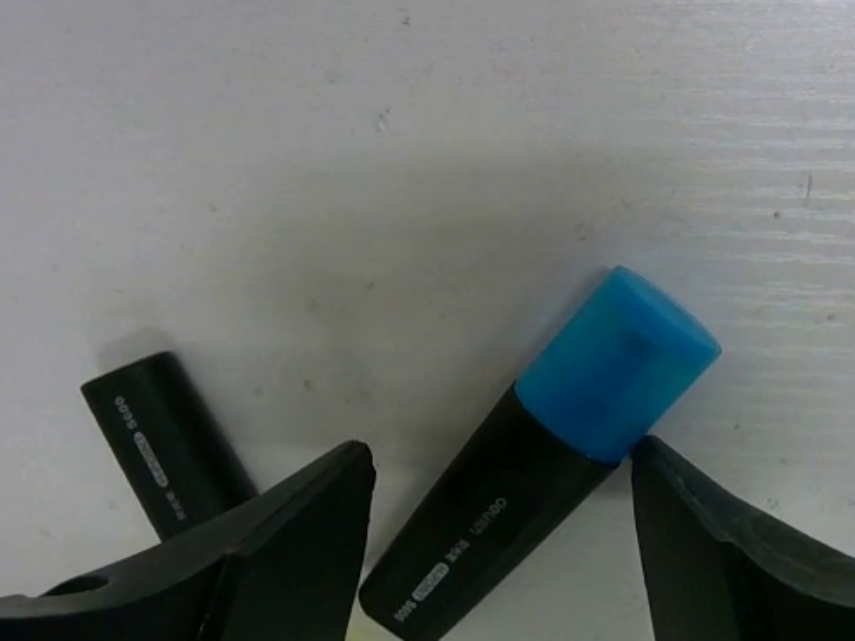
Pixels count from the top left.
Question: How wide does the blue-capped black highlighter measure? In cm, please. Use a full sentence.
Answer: The real-world width of the blue-capped black highlighter is close to 2.6 centimeters.

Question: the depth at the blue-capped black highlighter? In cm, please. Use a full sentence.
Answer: Relative to the camera, the blue-capped black highlighter sits at a depth of 13.7 centimeters.

